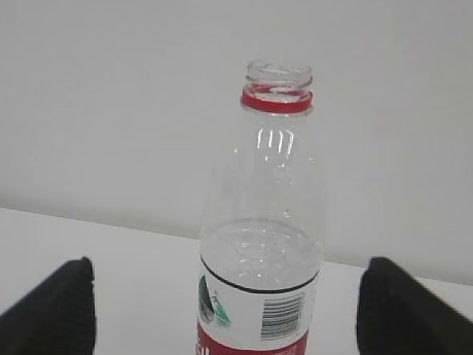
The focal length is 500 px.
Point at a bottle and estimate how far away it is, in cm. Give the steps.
Location: (263, 212)
Endpoints: (201, 246), (322, 252)
Size in the image = √((322 − 201)² + (252 − 246)²) = 121 px
True size ≈ 5.9 cm
Distance = focal length × true size ÷ size in the image = 500 × 5.9 ÷ 121 = 24.4 cm
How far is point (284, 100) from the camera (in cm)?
21.4
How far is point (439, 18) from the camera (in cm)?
38.0
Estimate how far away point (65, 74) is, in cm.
46.3
